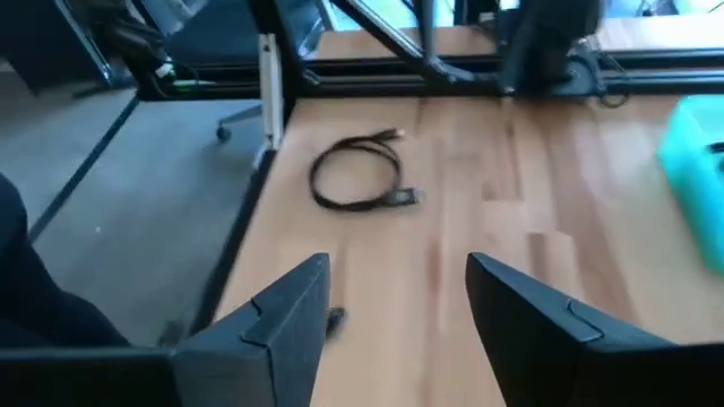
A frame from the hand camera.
end effector tip to the coil located at [360, 181] distance	355 mm
